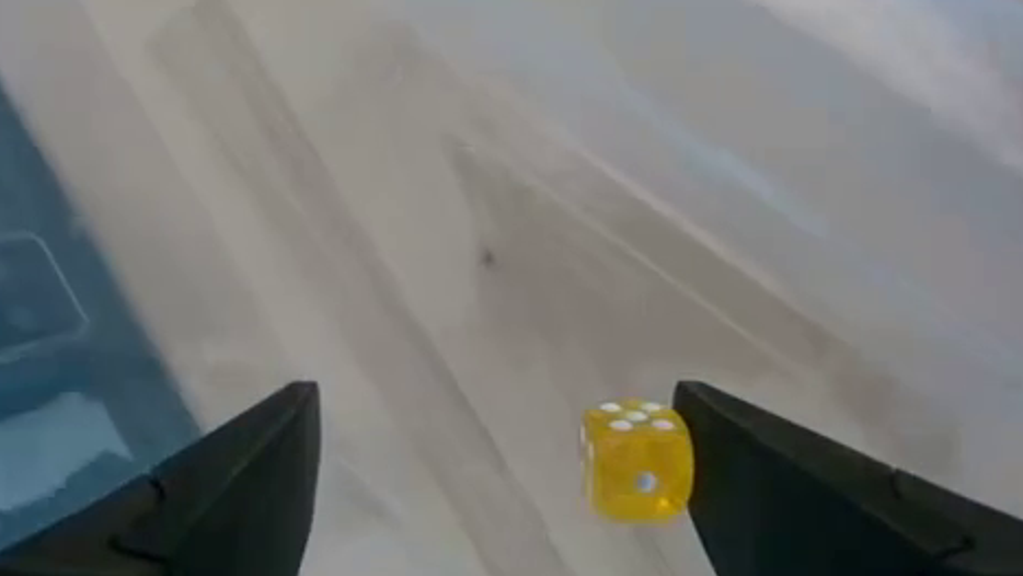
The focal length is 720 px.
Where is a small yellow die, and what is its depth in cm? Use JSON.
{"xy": [638, 447], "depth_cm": 10.0}
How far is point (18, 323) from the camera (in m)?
0.276
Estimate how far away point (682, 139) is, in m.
0.199
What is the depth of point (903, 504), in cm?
6.8
